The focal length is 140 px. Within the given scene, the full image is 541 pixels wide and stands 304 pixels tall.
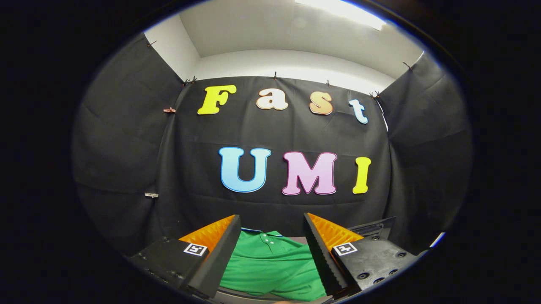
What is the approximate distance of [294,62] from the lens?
1046 millimetres

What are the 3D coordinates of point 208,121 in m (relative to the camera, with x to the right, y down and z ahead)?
(-0.443, -0.283, 0.836)

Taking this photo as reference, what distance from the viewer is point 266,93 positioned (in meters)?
0.918

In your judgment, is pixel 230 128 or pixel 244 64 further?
pixel 244 64

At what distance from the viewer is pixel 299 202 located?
79.4 centimetres

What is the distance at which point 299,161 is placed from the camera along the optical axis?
0.843 m

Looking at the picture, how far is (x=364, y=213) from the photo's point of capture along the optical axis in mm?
808

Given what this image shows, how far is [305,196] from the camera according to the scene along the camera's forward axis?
0.805 meters

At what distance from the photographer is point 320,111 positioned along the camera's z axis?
3.041 feet

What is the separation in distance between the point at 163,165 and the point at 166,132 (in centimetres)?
27.0

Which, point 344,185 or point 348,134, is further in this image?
point 348,134

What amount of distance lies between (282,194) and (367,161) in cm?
71.3

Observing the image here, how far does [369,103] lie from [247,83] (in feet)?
3.756

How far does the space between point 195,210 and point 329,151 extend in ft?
3.249

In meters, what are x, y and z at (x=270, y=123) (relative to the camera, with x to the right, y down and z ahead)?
(-0.022, -0.258, 0.875)

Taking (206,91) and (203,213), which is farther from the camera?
(206,91)

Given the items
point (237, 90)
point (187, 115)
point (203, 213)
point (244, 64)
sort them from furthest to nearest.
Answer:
point (244, 64) > point (237, 90) > point (187, 115) > point (203, 213)

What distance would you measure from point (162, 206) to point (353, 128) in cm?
154.5

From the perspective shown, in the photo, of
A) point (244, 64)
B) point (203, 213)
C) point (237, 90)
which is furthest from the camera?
point (244, 64)

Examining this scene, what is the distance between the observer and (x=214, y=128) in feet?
2.723

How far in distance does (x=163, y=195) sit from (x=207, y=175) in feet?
1.274

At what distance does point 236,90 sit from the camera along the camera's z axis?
2.964 feet

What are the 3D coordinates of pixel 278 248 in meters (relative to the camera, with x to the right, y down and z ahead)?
(0.010, 0.201, 0.213)
